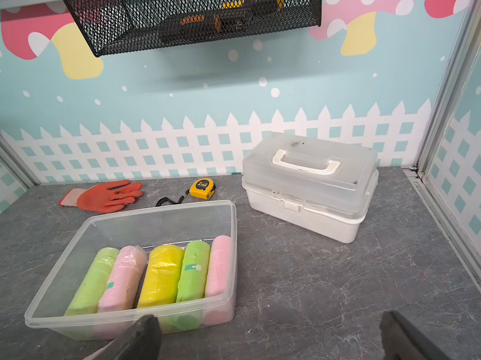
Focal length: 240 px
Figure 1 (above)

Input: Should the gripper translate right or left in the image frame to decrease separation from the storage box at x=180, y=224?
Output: left
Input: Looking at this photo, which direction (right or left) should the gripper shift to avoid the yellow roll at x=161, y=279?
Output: right
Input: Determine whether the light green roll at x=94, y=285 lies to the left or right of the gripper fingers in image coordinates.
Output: left
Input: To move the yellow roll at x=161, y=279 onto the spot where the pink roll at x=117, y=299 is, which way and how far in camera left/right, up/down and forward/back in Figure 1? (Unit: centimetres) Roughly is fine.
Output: 7 cm to the left, 3 cm down and 1 cm back
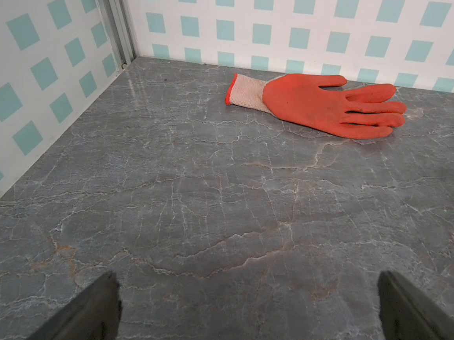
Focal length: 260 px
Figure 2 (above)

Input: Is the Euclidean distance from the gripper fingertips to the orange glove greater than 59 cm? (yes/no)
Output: no
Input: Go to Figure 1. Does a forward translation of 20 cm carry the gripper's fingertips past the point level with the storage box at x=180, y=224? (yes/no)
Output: no
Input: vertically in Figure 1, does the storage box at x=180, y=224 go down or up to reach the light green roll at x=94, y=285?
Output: down
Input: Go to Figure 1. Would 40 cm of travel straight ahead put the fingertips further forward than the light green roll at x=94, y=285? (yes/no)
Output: yes
